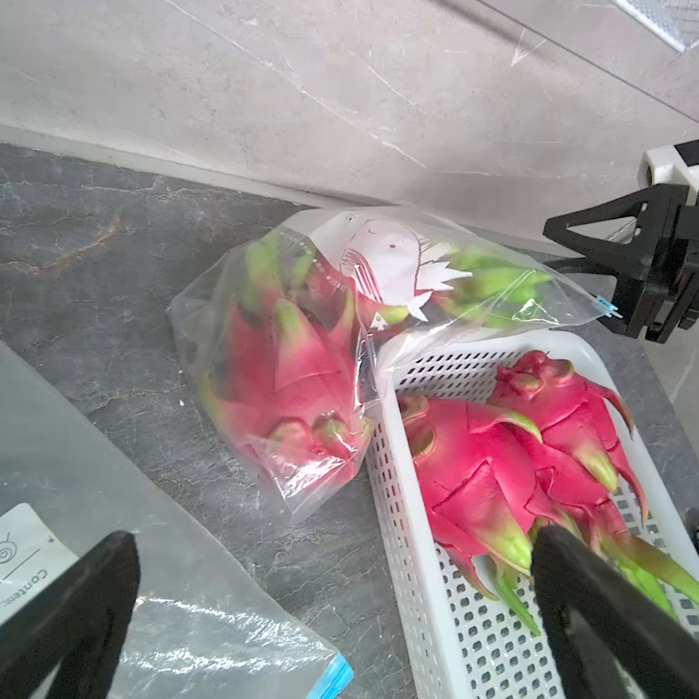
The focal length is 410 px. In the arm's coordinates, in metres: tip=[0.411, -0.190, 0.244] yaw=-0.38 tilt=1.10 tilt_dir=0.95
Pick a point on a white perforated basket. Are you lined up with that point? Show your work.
White perforated basket: at (481, 663)
Going straight down, the gripper lands at: (191, 593)
Error right in the picture ≈ 0.232 m
Error up in the picture ≈ -0.043 m
Picture right, in the arm's axes = (cos(yaw), sin(yaw)) = (cos(-0.38), sin(-0.38)) = (0.929, -0.371)
Picture up, in the arm's axes = (-sin(yaw), cos(yaw)) = (0.371, 0.929)
Move = error right × picture right + error up × picture up = 0.232 × (0.929, -0.371) + (-0.043) × (0.371, 0.929) = (0.200, -0.126) m
Goal = tip + move = (0.411, -0.190) + (0.200, -0.126) = (0.611, -0.316) m
Length of the move = √(0.200² + (-0.126)²) = 0.236 m
Lined up (within 0.02 m)? 0.236 ≥ 0.02, so no
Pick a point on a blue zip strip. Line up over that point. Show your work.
Blue zip strip: at (331, 683)
Going straight down, the gripper lands at: (191, 593)
Error right in the picture ≈ 0.101 m
Error up in the picture ≈ -0.049 m
Picture right, in the arm's axes = (cos(yaw), sin(yaw)) = (cos(-0.38), sin(-0.38)) = (0.929, -0.371)
Picture up, in the arm's axes = (-sin(yaw), cos(yaw)) = (0.371, 0.929)
Move = error right × picture right + error up × picture up = 0.101 × (0.929, -0.371) + (-0.049) × (0.371, 0.929) = (0.076, -0.083) m
Goal = tip + move = (0.411, -0.190) + (0.076, -0.083) = (0.487, -0.273) m
Length of the move = √(0.076² + (-0.083)²) = 0.113 m
Lined up already (within 0.02 m)? 0.113 ≥ 0.02, so no
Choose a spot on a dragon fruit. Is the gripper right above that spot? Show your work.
Dragon fruit: at (579, 464)
Going straight down, the gripper lands at: (191, 593)
Error right in the picture ≈ 0.255 m
Error up in the picture ≈ 0.077 m
Picture right, in the arm's axes = (cos(yaw), sin(yaw)) = (cos(-0.38), sin(-0.38)) = (0.929, -0.371)
Picture up, in the arm's axes = (-sin(yaw), cos(yaw)) = (0.371, 0.929)
Move = error right × picture right + error up × picture up = 0.255 × (0.929, -0.371) + 0.077 × (0.371, 0.929) = (0.265, -0.023) m
Goal = tip + move = (0.411, -0.190) + (0.265, -0.023) = (0.676, -0.213) m
Length of the move = √(0.265² + (-0.023)²) = 0.266 m
Lined up (within 0.02 m)? 0.266 ≥ 0.02, so no
